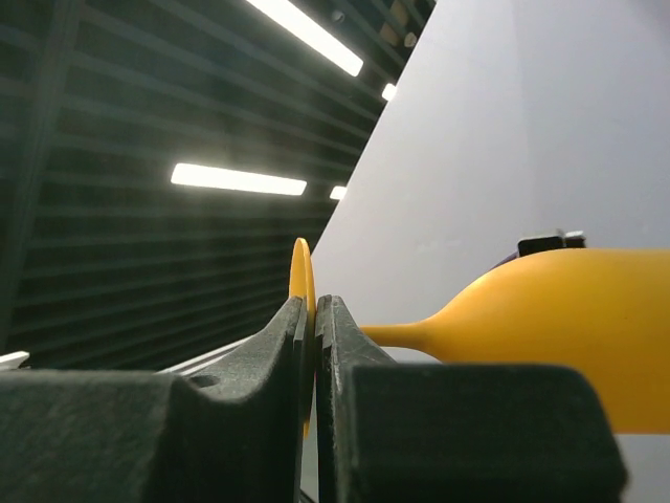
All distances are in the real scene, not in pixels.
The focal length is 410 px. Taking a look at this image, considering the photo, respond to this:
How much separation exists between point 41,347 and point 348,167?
7.950 feet

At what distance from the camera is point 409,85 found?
849 millimetres

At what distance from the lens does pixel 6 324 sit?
1.71 metres

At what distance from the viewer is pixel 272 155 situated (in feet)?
8.30

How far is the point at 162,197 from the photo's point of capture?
6.666ft

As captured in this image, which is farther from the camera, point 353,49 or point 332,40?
point 353,49

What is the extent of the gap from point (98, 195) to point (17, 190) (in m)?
0.31

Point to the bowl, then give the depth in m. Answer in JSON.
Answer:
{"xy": [570, 335], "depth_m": 0.145}

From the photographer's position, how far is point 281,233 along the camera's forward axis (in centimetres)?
312.9

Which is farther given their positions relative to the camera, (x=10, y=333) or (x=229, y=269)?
(x=229, y=269)

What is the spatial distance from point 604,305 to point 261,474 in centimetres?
13.4

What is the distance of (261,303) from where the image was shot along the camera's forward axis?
347.0 centimetres

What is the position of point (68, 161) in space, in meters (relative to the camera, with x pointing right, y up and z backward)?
(-1.028, 0.359, -1.568)

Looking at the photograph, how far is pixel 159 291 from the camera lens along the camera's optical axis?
2405mm

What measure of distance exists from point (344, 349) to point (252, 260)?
299.8cm

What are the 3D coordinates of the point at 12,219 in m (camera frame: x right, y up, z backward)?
(-1.203, 0.133, -1.513)

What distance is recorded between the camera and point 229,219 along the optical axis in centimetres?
255.0

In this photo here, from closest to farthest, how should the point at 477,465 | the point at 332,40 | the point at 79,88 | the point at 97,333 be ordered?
the point at 477,465 < the point at 79,88 < the point at 97,333 < the point at 332,40
